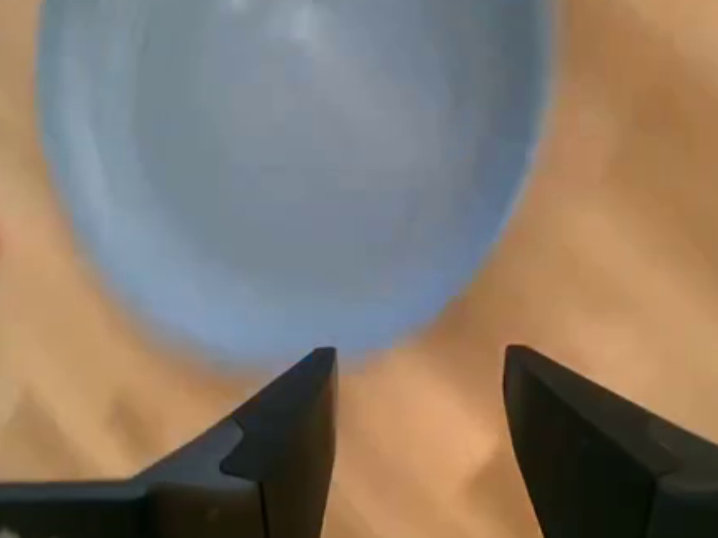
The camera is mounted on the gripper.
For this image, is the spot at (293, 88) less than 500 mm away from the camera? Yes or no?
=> yes
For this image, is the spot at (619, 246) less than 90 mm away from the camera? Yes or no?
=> no
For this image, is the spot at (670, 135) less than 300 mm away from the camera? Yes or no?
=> yes
